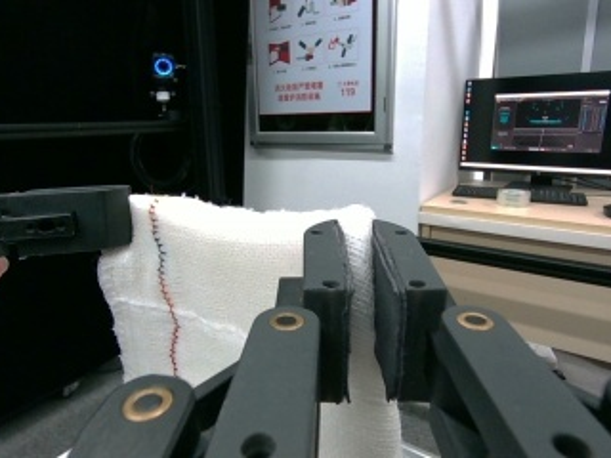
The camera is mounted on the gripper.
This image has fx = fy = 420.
Input: I want to know how far the point at column 23, row 315 is from the camera.
Output: 1.41 m
Input: Can you tell me which is farther away, the point at column 598, row 119 or the point at column 10, row 168?
Output: the point at column 598, row 119
Input: Range to the point at column 505, row 229?
Output: 1.23 m
Input: Find the depth of the point at column 415, row 39.
Output: 1.28 m
Input: Find the distance between the point at column 149, row 136 and the camera.
Output: 1.48 m
Input: Please estimate how far the point at column 505, row 229 lies from the point at column 598, row 119.
Output: 0.58 m
Input: 3 m — is the point at column 105, row 29 closer than that to the camera? Answer yes or no.
Output: yes
